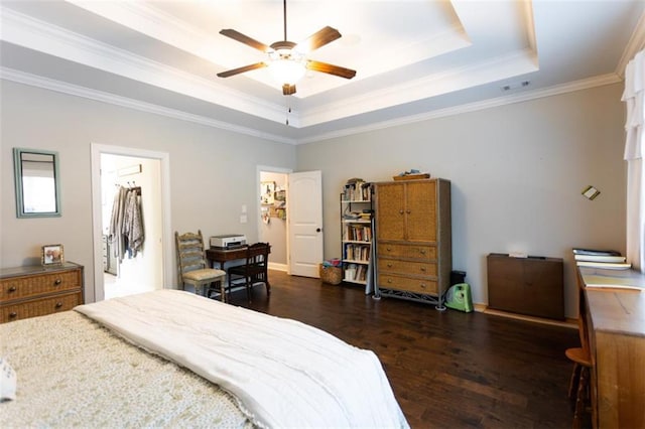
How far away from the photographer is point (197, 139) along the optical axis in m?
4.54

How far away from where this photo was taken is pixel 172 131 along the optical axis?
14.0 feet

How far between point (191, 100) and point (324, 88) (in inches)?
66.4

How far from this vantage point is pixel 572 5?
2.18 metres

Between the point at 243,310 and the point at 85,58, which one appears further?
the point at 85,58

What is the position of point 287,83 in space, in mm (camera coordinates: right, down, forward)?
(-283, -1071, 2551)

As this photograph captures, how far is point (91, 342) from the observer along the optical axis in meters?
1.50

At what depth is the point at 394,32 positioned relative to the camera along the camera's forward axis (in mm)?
3141

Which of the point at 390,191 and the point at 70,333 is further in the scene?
the point at 390,191

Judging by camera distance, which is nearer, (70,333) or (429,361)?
(70,333)

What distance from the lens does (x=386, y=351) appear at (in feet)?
9.55

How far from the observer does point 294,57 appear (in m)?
2.33

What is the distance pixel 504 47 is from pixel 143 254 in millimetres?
5522

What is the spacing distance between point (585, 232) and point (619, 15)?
225 centimetres

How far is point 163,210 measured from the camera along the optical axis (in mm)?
4188

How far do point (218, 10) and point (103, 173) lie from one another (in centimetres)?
469

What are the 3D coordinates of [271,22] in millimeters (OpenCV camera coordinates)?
(-482, -1818, 2967)

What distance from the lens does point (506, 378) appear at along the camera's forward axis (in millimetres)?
2455

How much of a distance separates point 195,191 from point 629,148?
15.3ft

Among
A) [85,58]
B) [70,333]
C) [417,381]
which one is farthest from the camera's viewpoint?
[85,58]

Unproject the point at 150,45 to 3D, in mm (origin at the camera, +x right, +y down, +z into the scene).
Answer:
(-1616, -1587, 2945)

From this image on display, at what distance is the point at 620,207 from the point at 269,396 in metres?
4.18

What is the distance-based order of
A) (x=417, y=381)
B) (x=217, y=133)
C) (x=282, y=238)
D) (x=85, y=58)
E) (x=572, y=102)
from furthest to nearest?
(x=282, y=238), (x=217, y=133), (x=572, y=102), (x=85, y=58), (x=417, y=381)
